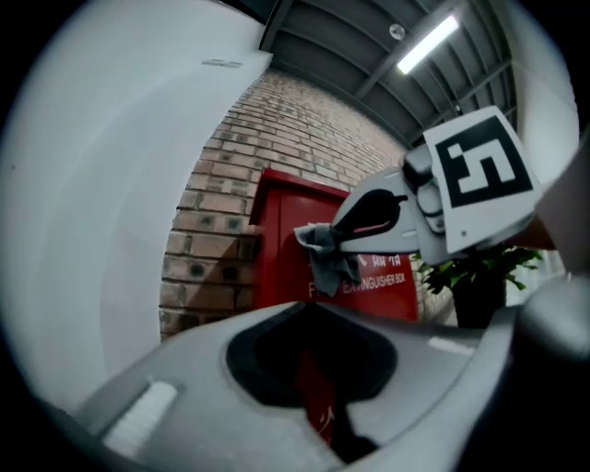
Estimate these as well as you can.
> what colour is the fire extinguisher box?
red
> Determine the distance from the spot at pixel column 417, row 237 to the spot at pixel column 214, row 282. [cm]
35.9cm.
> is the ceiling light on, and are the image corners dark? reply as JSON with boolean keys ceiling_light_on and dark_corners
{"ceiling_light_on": true, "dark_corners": true}
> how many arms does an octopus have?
eight
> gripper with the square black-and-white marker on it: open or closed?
closed, on a grey cloth
